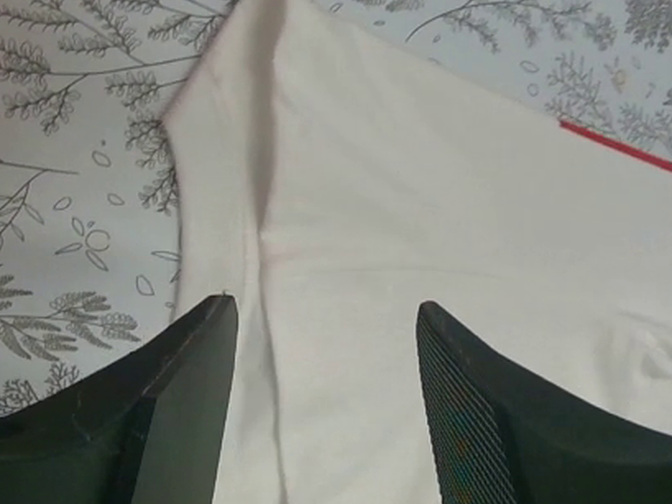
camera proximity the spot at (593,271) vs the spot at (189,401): spot at (189,401)
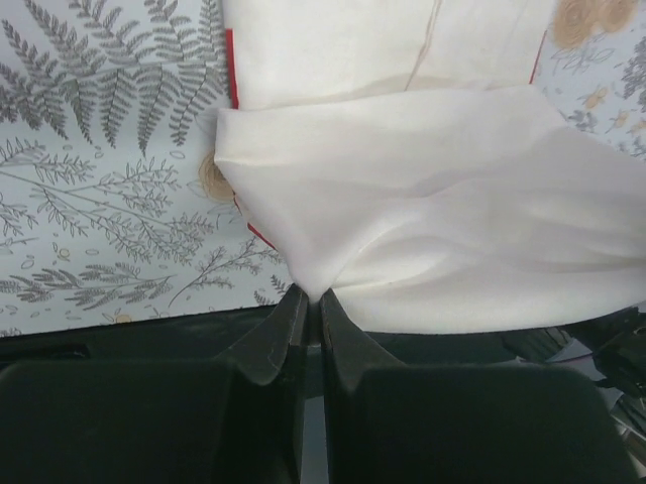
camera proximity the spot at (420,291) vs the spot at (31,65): spot at (420,291)
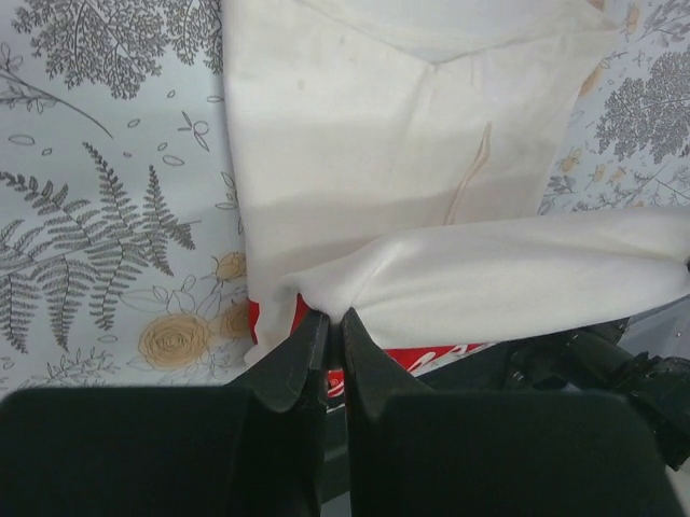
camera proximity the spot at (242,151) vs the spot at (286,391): spot at (286,391)
